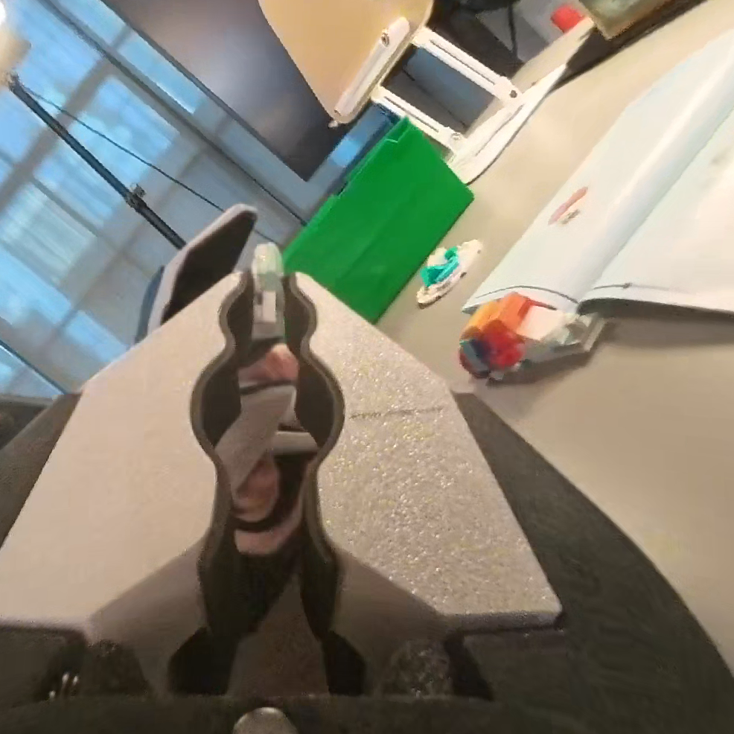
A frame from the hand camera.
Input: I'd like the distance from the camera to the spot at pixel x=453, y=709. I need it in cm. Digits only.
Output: 5.7
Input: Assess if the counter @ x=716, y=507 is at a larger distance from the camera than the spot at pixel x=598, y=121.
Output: Nope.
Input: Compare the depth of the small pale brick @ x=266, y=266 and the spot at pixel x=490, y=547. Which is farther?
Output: small pale brick @ x=266, y=266
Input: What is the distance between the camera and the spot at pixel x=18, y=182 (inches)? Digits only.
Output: 111.7
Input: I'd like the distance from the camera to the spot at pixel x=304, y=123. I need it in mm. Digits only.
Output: 1658
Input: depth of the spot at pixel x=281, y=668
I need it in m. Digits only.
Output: 0.277
